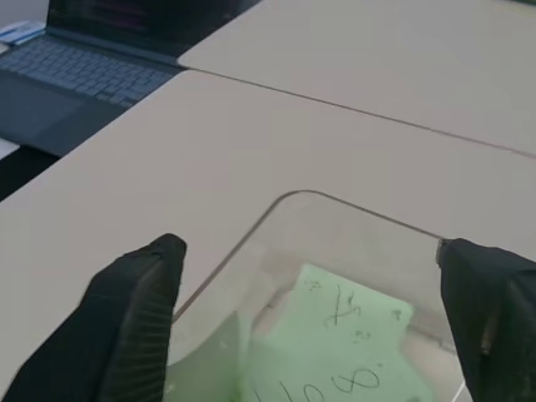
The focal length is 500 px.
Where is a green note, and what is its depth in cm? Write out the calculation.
Location: (329, 386)
Edges: (243, 378), (397, 344)
Size in the image = √((397 - 243)² + (378 - 344)²) = 158 px
True size ≈ 6.5 cm
Distance = focal length × true size / size in the image = 500 × 6.5 / 158 = 20.6 cm
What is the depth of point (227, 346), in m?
0.19
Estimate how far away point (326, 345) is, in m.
0.21
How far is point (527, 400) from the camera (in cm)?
6.8
